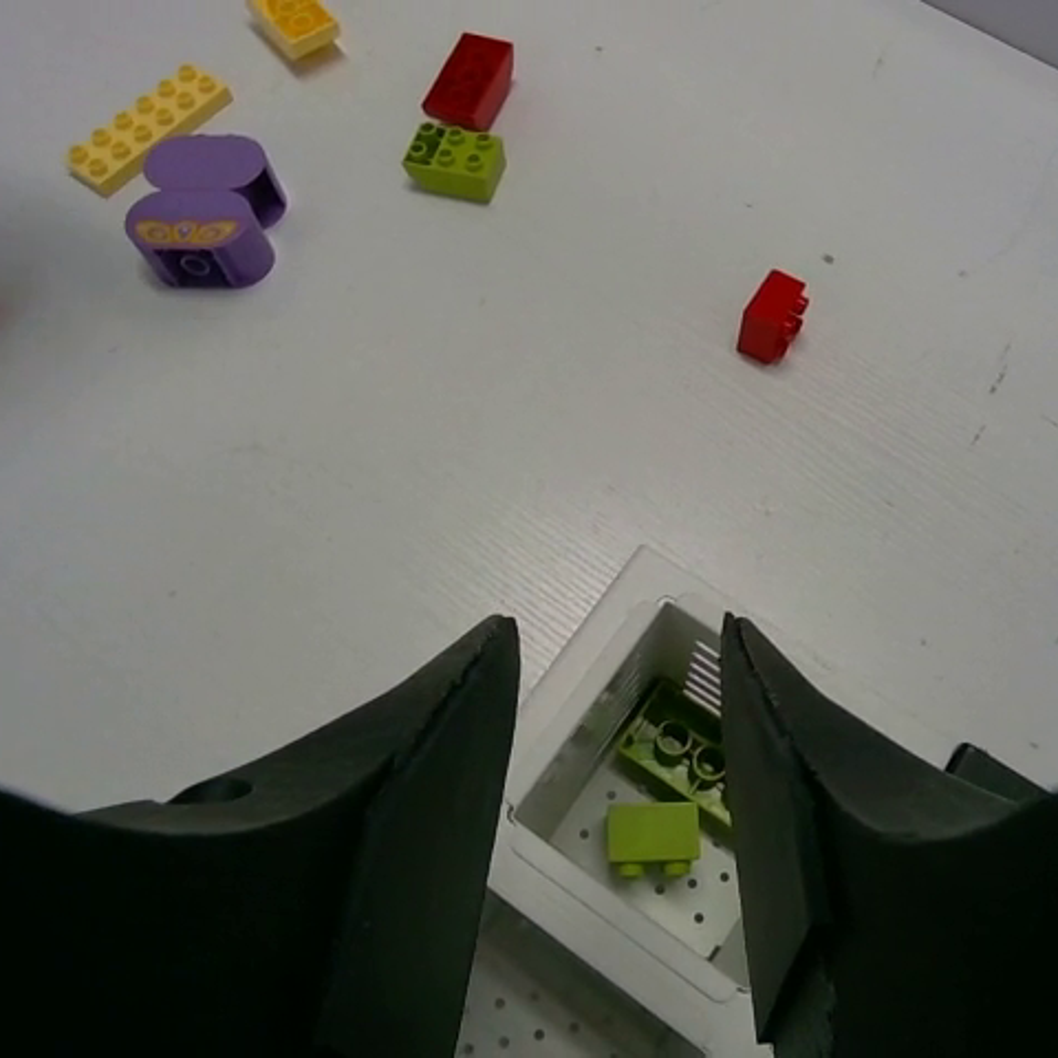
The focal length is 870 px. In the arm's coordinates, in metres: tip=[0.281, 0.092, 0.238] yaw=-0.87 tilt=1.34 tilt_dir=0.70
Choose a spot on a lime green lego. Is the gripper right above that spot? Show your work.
Lime green lego: pixel (457, 164)
Spot straight below the gripper: (623, 801)
Error right in the picture: about -0.099 m
Error up in the picture: about 0.337 m
Picture right, in the arm's axes = (cos(yaw), sin(yaw)) = (cos(-0.87), sin(-0.87)) = (0.645, -0.764)
Picture up, in the arm's axes = (-sin(yaw), cos(yaw)) = (0.764, 0.645)
Move = error right * picture right + error up * picture up = -0.099 * (0.645, -0.764) + 0.337 * (0.764, 0.645) = (0.194, 0.293) m
Target = tip + move = (0.281, 0.092) + (0.194, 0.293) = (0.475, 0.385) m
Distance to move = sqrt(0.194^2 + 0.293^2) = 0.351 m
Lined up (within 0.02 m)? 0.351 >= 0.02, so no
